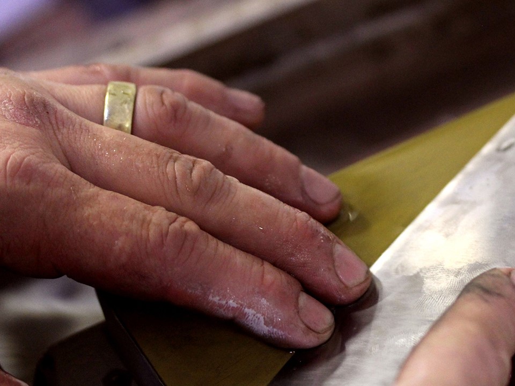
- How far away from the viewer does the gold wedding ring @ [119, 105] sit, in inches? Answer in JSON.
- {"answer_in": 11.1}
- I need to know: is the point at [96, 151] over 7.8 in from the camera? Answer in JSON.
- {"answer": true}
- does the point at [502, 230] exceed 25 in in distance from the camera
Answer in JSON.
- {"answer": false}
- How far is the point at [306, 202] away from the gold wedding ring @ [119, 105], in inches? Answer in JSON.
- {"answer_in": 2.8}
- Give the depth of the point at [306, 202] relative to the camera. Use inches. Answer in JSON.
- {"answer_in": 11.0}
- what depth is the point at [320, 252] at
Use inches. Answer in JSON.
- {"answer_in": 9.7}
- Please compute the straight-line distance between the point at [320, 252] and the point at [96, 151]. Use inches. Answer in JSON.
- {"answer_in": 3.0}
